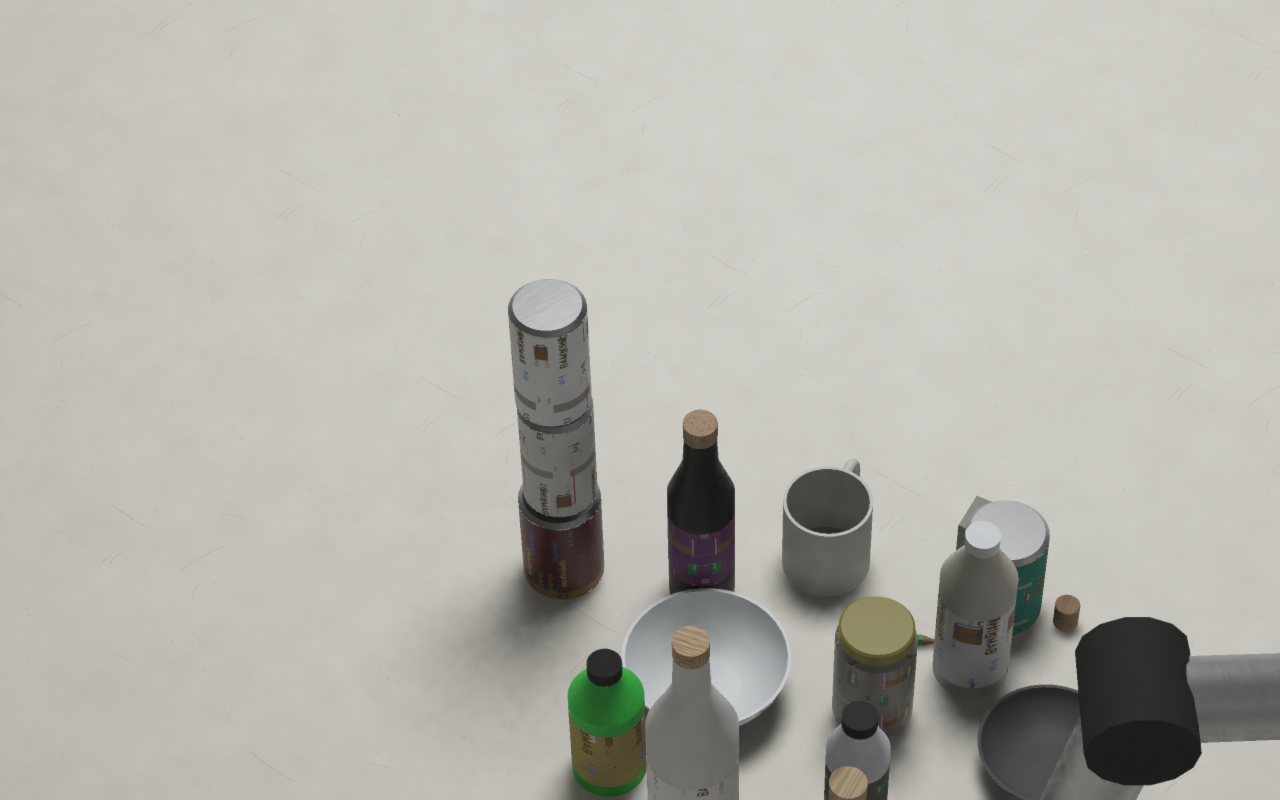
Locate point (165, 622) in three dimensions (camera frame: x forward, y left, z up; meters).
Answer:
(2.861, 0.430, -0.202)

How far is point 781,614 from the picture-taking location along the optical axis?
285.2cm

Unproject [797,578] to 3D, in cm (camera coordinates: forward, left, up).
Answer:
(286.1, -14.3, -16.2)

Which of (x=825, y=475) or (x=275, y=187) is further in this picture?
(x=275, y=187)

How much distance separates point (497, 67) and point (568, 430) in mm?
737

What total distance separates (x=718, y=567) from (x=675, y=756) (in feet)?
1.045

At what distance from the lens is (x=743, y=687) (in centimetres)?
279.5

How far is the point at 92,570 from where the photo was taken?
2.902 metres

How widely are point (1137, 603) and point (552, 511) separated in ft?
1.765

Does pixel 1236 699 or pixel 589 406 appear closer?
pixel 1236 699

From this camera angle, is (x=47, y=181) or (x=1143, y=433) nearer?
(x=1143, y=433)

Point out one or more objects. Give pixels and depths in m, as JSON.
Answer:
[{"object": "bottle", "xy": [607, 726], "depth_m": 2.649}, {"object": "bowl", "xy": [735, 647], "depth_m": 2.817}]

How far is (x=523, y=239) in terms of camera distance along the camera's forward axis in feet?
10.379

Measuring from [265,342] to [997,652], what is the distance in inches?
31.63

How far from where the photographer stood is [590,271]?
3133mm

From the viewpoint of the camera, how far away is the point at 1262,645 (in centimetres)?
281.9

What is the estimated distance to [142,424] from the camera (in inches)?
118.72

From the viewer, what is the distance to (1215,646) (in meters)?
2.819
